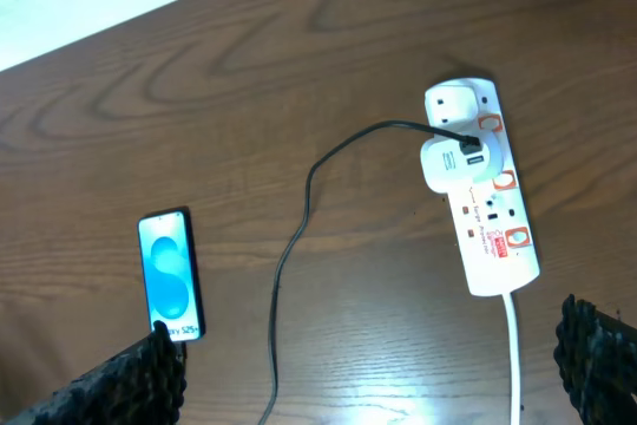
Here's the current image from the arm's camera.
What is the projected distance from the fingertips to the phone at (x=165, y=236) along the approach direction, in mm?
344 millimeters.

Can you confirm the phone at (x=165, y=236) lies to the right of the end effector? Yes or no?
No.

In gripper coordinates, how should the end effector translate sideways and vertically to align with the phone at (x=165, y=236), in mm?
Left: 238 millimeters; down: 155 millimeters.

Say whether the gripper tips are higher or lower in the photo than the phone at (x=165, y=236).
Lower.

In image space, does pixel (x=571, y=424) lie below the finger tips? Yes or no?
Yes.

